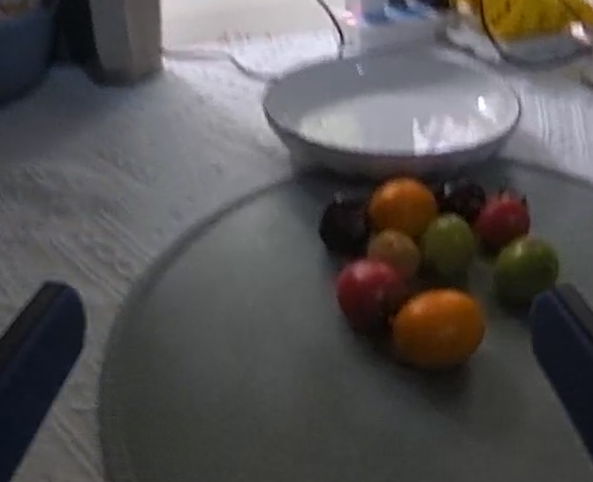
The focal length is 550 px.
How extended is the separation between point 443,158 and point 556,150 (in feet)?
0.383

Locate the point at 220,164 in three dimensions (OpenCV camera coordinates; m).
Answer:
(-0.050, -0.049, 0.350)

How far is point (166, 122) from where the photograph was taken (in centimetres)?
39.7

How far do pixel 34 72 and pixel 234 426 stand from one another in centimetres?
38.7

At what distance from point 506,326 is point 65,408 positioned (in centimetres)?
19.2

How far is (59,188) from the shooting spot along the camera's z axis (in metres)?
0.328

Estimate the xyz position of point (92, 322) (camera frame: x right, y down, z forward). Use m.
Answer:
(-0.096, 0.041, 0.243)

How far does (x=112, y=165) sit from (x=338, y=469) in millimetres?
253

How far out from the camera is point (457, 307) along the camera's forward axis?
203mm

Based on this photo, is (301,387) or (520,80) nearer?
(301,387)

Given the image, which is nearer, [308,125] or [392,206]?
[392,206]

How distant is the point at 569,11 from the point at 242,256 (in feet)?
1.351

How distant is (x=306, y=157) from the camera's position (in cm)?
31.7

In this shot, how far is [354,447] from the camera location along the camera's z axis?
0.192m

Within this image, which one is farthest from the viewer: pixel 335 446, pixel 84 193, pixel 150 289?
pixel 84 193

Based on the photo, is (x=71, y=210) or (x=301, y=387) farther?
(x=71, y=210)

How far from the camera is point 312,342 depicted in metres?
0.232

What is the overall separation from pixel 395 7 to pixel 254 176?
1.001 feet

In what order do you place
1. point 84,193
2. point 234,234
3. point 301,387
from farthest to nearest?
point 84,193
point 234,234
point 301,387

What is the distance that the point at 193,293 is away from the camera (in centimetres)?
25.7

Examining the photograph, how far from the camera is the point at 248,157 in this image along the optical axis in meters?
0.356

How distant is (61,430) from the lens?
0.196 metres

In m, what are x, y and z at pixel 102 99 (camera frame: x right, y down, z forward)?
(-0.167, -0.116, 0.432)
